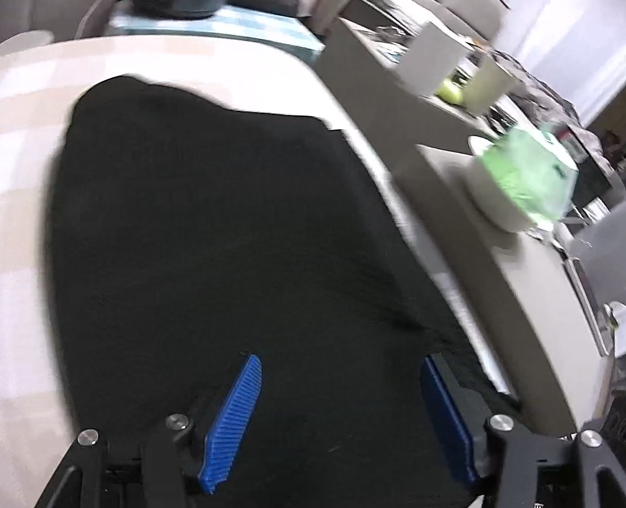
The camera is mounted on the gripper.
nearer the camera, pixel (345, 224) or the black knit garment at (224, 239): the black knit garment at (224, 239)
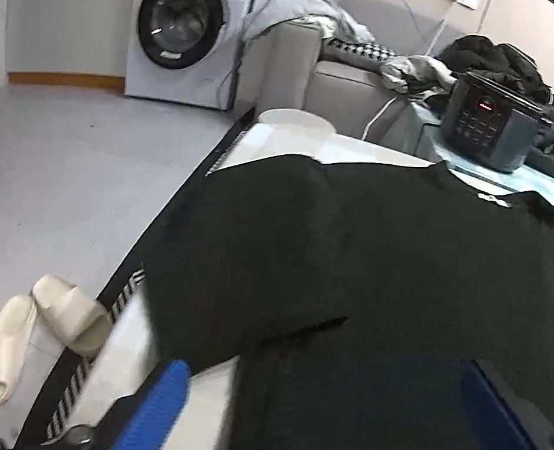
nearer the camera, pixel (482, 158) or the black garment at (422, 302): the black garment at (422, 302)
